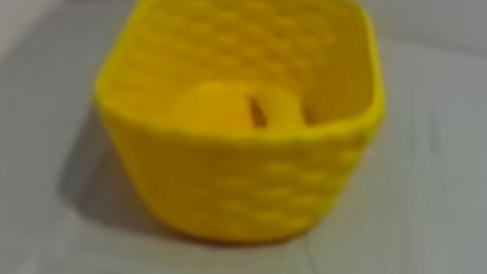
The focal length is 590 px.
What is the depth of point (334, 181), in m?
0.402
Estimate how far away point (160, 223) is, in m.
0.449
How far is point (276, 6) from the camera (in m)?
0.502
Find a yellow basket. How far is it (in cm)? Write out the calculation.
Location: (239, 171)
Endpoints: (98, 108), (382, 108)
Size in pixels = 382 − 98 = 284 px
True size ≈ 18.3 cm
Depth = focal length × true size ÷ size in pixels = 590 × 18.3 ÷ 284 = 38.0 cm
